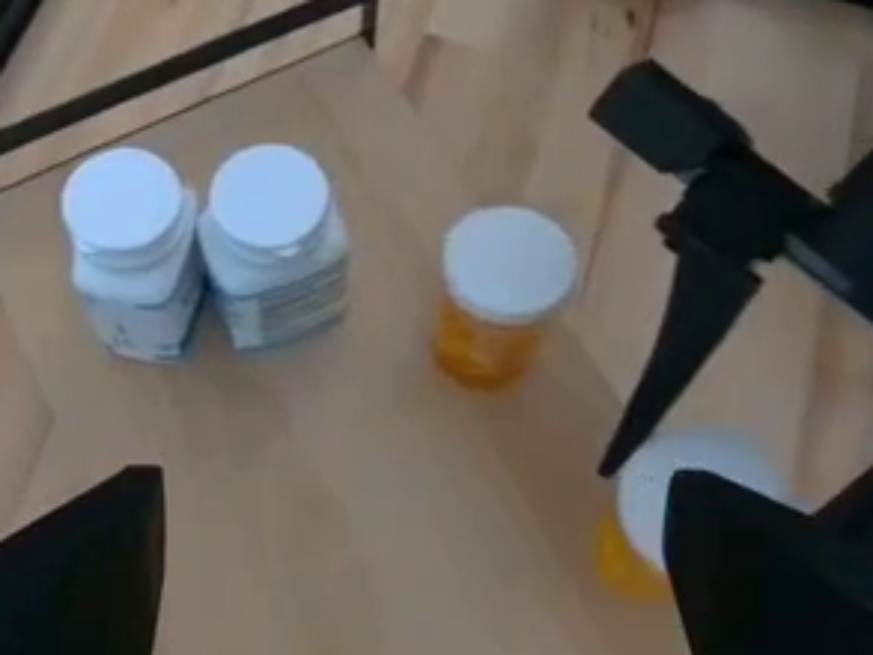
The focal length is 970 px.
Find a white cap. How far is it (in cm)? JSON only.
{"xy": [508, 245], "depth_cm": 32.5}
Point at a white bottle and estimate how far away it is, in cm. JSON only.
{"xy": [123, 195], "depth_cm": 31.3}
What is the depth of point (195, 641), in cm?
33.9
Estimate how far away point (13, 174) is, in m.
0.39
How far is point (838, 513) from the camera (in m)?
0.26
